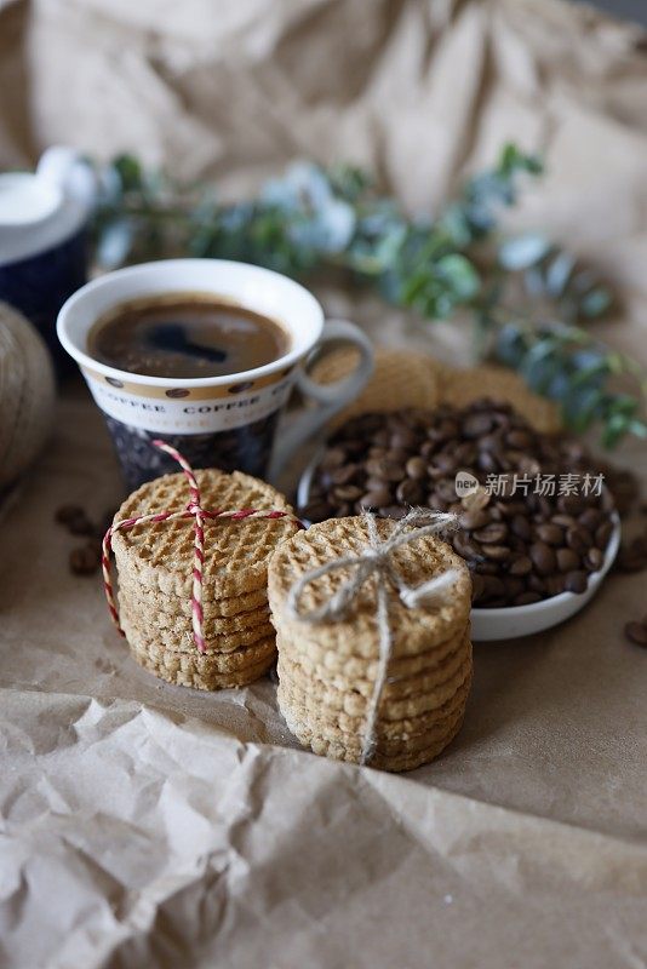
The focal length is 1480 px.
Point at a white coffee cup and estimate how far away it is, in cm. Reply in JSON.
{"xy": [222, 400], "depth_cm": 56.3}
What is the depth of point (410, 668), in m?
0.48
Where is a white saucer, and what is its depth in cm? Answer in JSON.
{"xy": [515, 614], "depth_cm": 55.6}
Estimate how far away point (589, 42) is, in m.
0.78
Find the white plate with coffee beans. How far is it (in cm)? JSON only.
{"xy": [496, 529], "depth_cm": 56.2}
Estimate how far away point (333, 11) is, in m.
0.77
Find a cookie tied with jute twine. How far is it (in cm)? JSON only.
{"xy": [372, 637], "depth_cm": 47.9}
